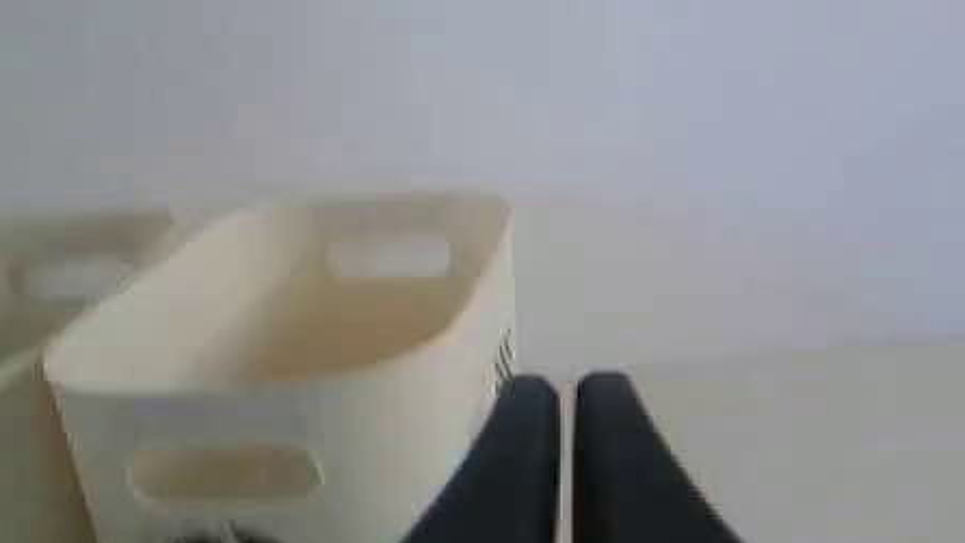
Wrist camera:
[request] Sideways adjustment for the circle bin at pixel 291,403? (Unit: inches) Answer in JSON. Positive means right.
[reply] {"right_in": -4.2}
